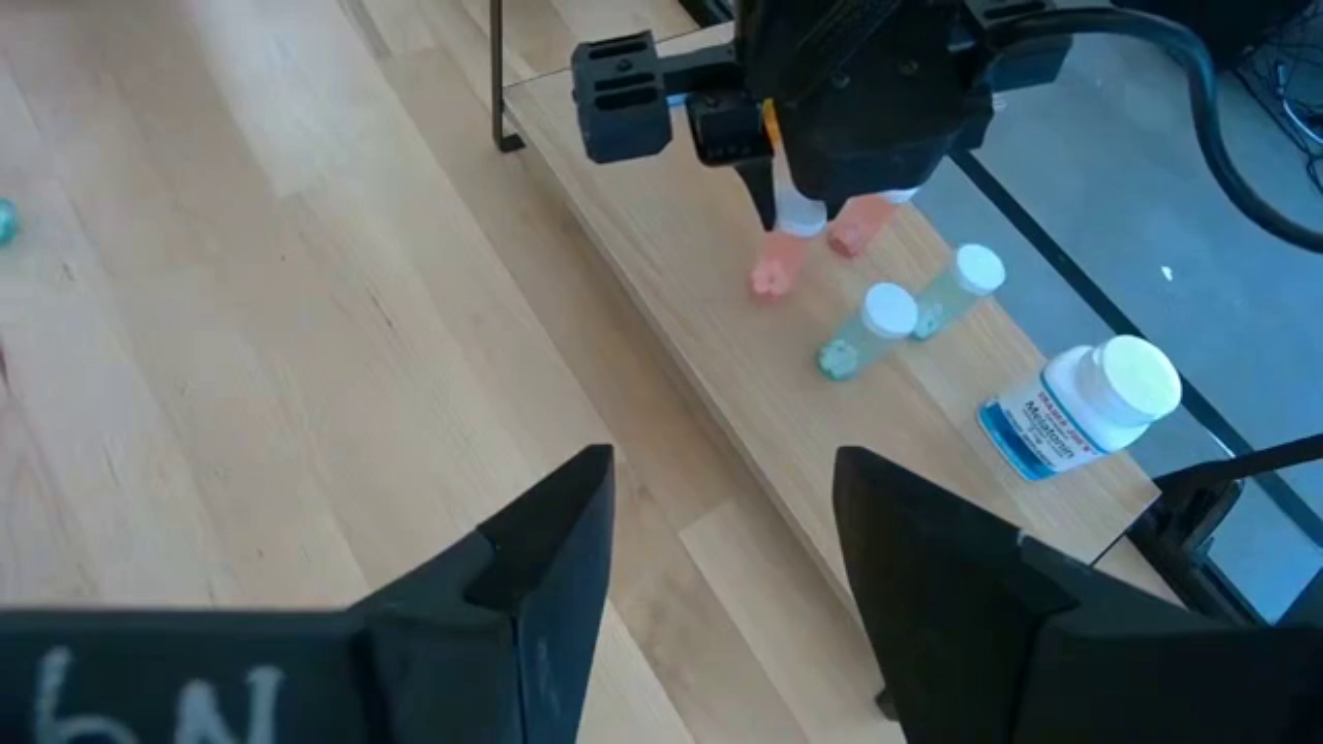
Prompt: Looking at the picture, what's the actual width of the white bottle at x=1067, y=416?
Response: approximately 4.8 centimeters

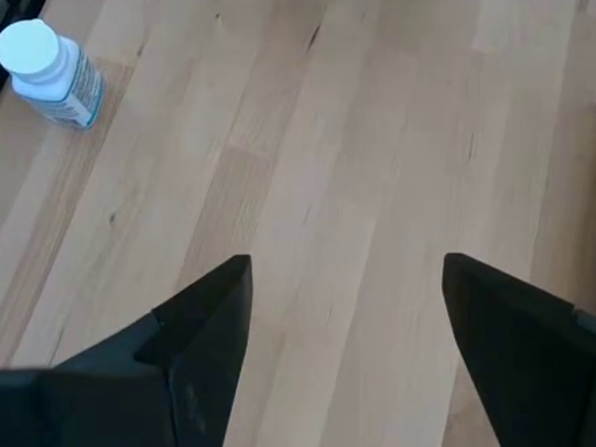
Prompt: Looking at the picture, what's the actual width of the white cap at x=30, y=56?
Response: approximately 3.9 centimeters

